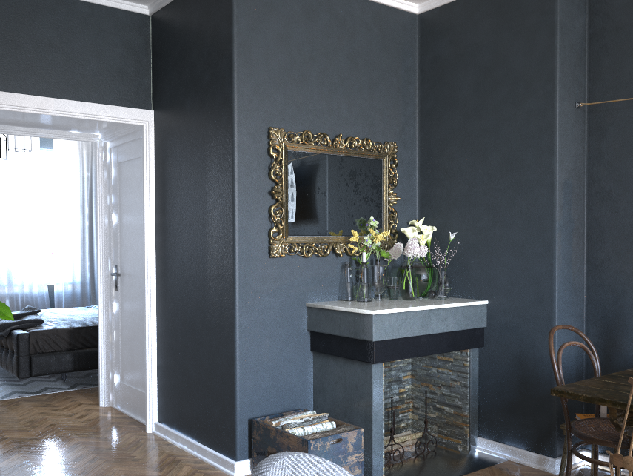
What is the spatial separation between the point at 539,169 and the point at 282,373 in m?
1.96

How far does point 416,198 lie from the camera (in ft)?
15.3

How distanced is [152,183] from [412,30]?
212cm

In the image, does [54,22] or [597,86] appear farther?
[54,22]

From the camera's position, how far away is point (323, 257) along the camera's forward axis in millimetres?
4158

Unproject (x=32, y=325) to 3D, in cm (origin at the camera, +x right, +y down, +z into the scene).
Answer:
(-265, 81, 607)

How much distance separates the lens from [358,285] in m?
4.13

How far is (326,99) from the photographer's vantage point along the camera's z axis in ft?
13.7

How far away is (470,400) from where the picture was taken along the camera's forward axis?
4183 millimetres

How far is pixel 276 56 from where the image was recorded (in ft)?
13.0

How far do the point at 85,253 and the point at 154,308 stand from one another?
4675 mm

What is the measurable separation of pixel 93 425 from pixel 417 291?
258 centimetres

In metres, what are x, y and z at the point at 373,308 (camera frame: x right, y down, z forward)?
(0.33, 0.40, 3.74)

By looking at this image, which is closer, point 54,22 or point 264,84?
point 264,84

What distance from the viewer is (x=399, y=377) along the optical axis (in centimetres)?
450

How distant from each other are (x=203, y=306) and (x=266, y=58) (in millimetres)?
1542

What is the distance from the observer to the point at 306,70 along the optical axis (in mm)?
4091

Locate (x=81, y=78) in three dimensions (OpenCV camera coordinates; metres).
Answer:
(-1.56, -1.05, 4.38)

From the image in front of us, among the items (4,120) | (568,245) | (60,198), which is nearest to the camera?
(568,245)

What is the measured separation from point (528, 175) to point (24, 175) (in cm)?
669

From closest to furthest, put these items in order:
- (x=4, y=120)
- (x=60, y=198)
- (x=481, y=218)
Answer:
(x=481, y=218)
(x=4, y=120)
(x=60, y=198)

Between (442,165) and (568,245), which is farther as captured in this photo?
(442,165)

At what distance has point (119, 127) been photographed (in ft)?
16.4
